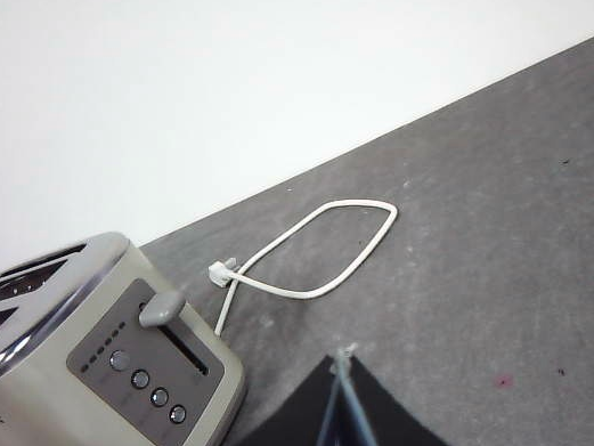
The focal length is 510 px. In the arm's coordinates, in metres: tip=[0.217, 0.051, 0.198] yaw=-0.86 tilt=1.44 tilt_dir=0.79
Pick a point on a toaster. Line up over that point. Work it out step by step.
Toaster: at (43, 382)
Spot straight below the gripper: below the picture
Error right in the picture ≈ -0.224 m
Error up in the picture ≈ 0.132 m
Picture right, in the arm's axes = (cos(yaw), sin(yaw)) = (cos(-0.86), sin(-0.86)) = (0.652, -0.758)
Picture up, in the arm's axes = (-sin(yaw), cos(yaw)) = (0.758, 0.652)
Move = error right * picture right + error up * picture up = -0.224 * (0.652, -0.758) + 0.132 * (0.758, 0.652) = (-0.046, 0.256) m
Target = tip + move = (0.217, 0.051) + (-0.046, 0.256) = (0.171, 0.307) m
Distance to move = sqrt((-0.046)^2 + 0.256^2) = 0.260 m
Lined up already (within 0.02 m)? 0.260 >= 0.02, so no
